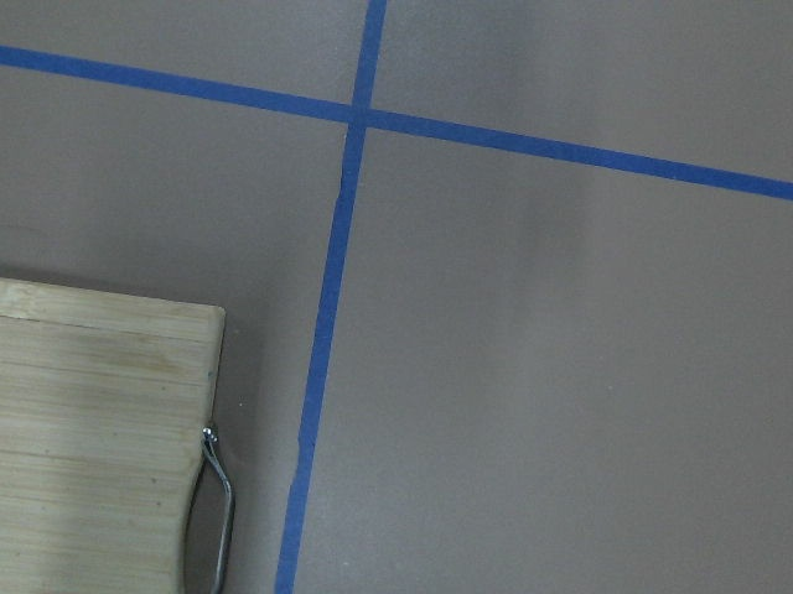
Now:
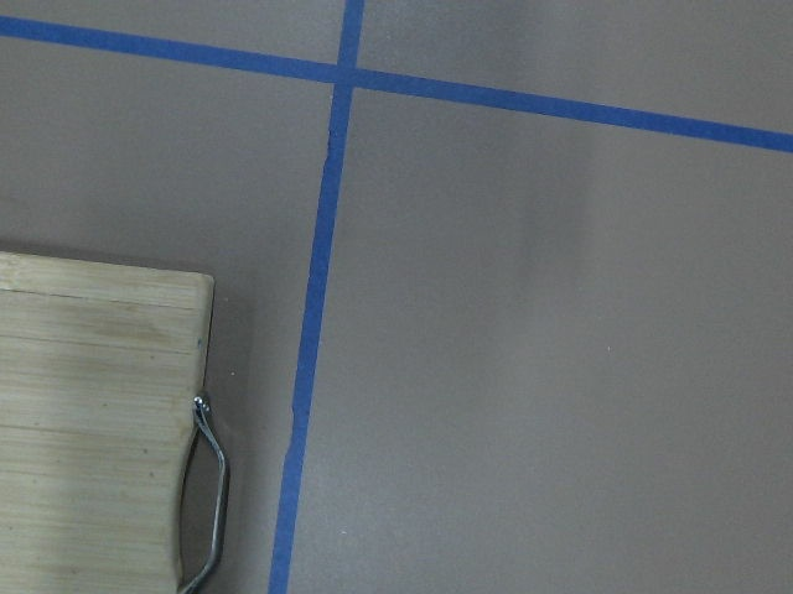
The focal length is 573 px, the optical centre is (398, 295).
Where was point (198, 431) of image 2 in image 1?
[206, 462]
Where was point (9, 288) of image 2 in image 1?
[24, 317]
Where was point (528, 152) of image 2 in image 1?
[535, 194]
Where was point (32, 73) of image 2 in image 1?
[54, 106]
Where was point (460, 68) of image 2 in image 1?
[470, 111]
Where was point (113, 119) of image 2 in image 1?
[131, 152]
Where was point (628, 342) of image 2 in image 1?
[629, 381]
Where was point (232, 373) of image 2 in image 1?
[240, 403]
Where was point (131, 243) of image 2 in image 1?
[146, 274]
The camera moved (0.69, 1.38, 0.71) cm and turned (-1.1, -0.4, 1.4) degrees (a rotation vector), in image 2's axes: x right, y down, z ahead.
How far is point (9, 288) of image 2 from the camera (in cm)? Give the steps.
Match in image 1: (24, 317)
Lens distortion: small
Without the rotation = (24, 317) rotated by (1.1, 0.4, -1.4) degrees = (30, 315)
Disparity in y = 315 − 288 = 27 px
Pixels from centre = 315 − 295 = 20 px
Depth = (focal length × move down − pixels from centre × move ahead) / disparity = (573 × 1.38 − 20 × 0.71) / 27 = (790.74 − 14.2) / 27 = 776.54 / 27 = 28.8 cm
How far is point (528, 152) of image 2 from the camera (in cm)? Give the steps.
Match in image 1: (535, 194)
Lens distortion: small
Without the rotation = (535, 194) rotated by (1.1, 0.4, -1.4) degrees = (537, 179)
Disparity in y = 179 − 152 = 27 px
Pixels from centre = 179 − 295 = -116 px
Depth = (focal length × move down − pixels from centre × move ahead) / disparity = (573 × 1.38 − (-116) × 0.71) / 27 = (790.74 − (-82.36)) / 27 = 873.1 / 27 = 32.3 cm
